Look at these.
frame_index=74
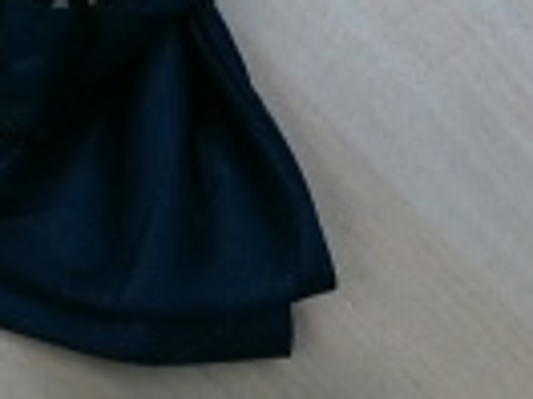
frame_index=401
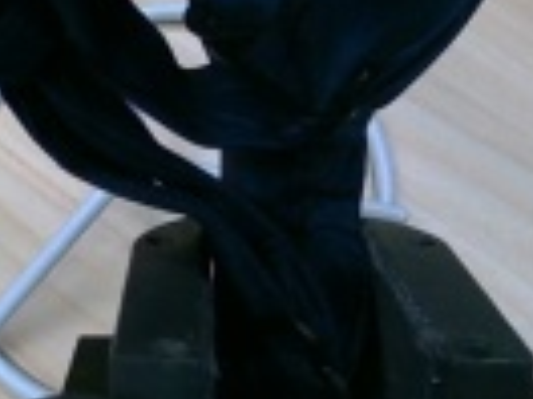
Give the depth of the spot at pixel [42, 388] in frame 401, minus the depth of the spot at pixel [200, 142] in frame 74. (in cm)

10.3 cm

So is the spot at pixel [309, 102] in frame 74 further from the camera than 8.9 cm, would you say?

yes

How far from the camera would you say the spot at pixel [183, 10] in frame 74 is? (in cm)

11.9 cm

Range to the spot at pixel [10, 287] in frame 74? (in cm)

12.7 cm

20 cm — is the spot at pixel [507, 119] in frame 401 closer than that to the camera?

no

